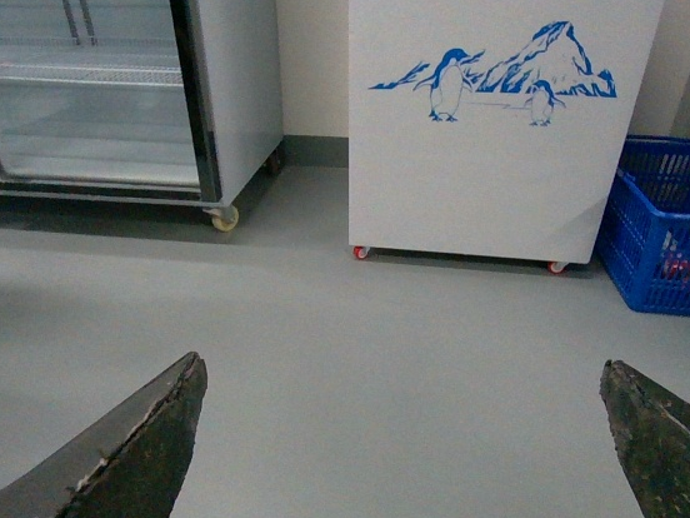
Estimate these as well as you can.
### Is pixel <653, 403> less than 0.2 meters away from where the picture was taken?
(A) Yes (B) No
A

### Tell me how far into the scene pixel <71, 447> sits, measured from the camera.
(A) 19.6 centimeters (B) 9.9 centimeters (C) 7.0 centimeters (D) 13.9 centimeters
C

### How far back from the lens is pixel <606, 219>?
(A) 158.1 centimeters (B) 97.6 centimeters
B

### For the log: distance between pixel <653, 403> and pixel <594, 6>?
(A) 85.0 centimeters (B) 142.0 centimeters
A

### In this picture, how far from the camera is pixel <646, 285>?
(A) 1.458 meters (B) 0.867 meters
B

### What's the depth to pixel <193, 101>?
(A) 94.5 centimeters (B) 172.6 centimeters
A

